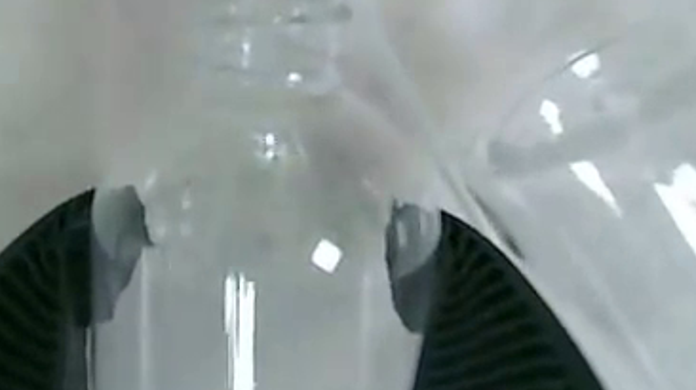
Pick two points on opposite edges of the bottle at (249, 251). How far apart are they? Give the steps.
Actual size ~ 4.7 cm
Edges: (93, 249), (432, 254)
Size in pixels = sqrt((432 - 93)**2 + (254 - 249)**2) = 339 px
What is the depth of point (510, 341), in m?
0.098
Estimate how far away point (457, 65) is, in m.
0.148
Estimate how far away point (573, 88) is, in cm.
14.7
